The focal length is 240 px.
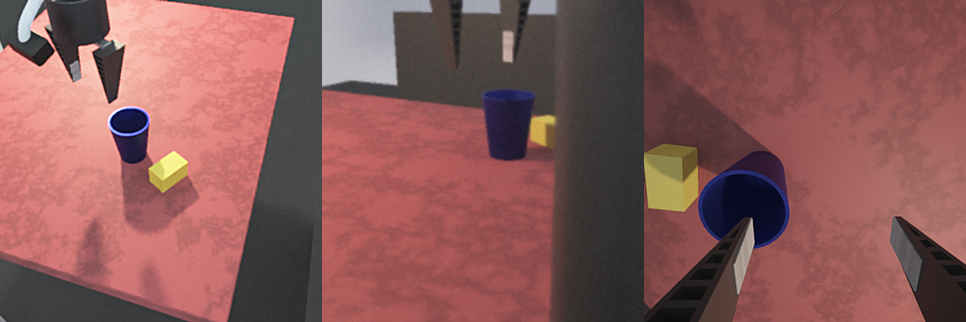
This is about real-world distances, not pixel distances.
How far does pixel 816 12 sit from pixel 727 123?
0.134m

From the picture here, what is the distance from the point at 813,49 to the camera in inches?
8.81

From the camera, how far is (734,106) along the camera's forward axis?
24.1cm

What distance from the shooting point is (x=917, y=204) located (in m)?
0.279

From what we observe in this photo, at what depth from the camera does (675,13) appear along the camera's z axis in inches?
8.46

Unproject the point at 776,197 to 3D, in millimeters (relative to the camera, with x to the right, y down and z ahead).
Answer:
(-29, 37, 244)

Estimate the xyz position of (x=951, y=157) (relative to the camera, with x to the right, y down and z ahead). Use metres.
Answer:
(0.161, -0.004, 0.259)

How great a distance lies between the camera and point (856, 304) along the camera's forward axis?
330 mm

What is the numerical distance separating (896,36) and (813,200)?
0.611 ft

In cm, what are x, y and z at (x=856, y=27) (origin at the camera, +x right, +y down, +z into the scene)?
(4.6, -12.2, 21.8)

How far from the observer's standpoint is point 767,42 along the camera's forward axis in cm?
22.2

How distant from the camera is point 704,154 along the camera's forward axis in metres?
0.258

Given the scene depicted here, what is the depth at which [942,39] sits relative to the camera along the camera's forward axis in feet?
0.724

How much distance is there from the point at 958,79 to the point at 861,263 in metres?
0.237

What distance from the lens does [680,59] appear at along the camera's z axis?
0.227 m

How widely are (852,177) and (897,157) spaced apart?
54 mm
